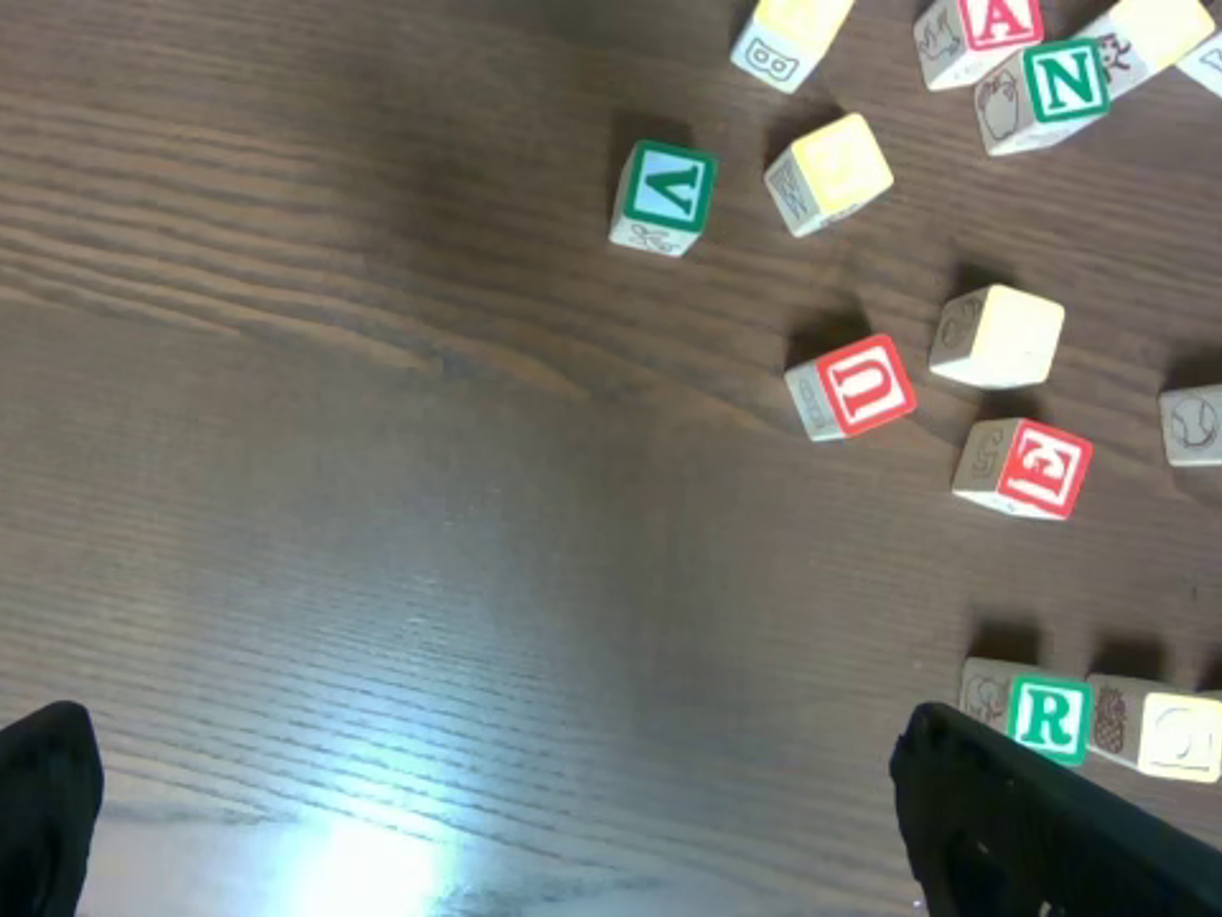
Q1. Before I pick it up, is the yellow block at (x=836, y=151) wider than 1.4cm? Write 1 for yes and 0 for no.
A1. 1

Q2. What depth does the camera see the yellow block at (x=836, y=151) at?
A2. roughly 29.9cm

